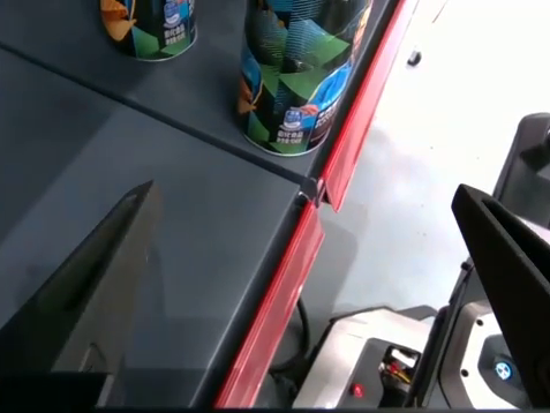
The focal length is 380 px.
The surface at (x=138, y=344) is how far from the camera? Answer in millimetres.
Approximately 194 mm
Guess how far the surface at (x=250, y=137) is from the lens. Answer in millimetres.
Approximately 258 mm
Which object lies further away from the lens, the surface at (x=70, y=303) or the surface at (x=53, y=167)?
The surface at (x=53, y=167)
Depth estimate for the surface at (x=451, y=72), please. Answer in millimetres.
Approximately 1585 mm
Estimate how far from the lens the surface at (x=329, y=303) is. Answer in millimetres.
Approximately 1132 mm
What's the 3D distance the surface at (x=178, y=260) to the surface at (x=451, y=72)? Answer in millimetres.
Approximately 1688 mm
